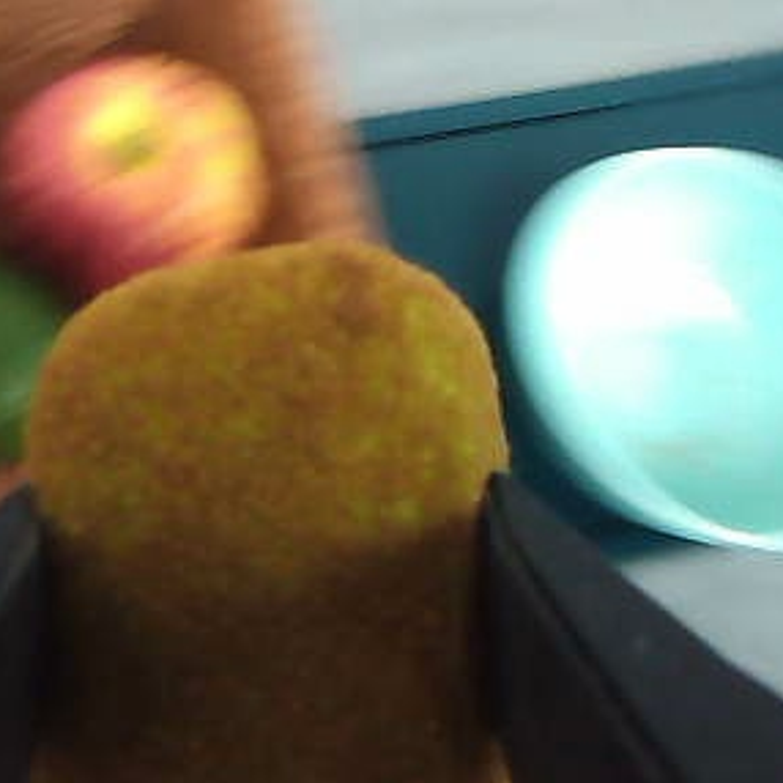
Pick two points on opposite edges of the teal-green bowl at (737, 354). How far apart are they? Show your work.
Actual size: about 12.1 cm
Opposite edges: (735, 151), (735, 543)
Size in the image = 543 - 151 = 392 px
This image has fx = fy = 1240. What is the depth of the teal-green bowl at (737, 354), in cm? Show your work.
Depth = focal length * actual size / size in the image = 1240 * 12.1 / 392 = 38.3 cm
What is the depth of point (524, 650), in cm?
10.0
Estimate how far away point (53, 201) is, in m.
0.335
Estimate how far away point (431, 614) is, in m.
0.106
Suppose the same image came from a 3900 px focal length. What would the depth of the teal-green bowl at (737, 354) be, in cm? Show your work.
Depth = focal length * actual size / size in the image = 3900 * 12.1 / 392 = 120.4 cm
